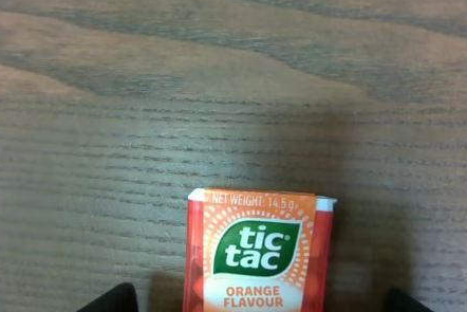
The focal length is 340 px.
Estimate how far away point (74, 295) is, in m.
0.107
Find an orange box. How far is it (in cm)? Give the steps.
Pixel: (257, 245)
Edge pixels: (185, 278), (323, 286)
Size in the image = √((323 - 185)² + (286 - 278)²) = 138 px
Real size ≈ 3.5 cm
Depth = focal length × real size / size in the image = 340 × 3.5 / 138 = 8.6 cm
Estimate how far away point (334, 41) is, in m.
0.105
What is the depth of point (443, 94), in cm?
10.3
